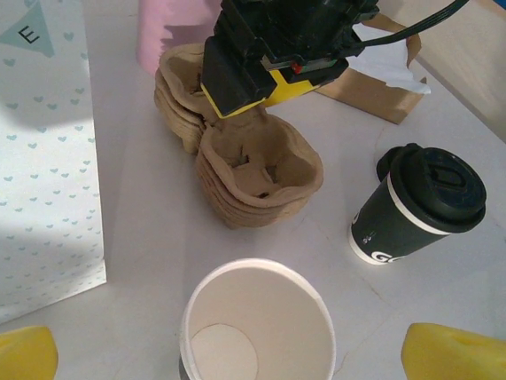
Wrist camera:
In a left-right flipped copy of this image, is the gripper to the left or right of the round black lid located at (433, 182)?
right
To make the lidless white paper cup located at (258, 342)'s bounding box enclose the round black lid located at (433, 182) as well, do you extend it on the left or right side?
right
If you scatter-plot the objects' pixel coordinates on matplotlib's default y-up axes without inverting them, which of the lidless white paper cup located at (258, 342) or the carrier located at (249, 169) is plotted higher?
the lidless white paper cup
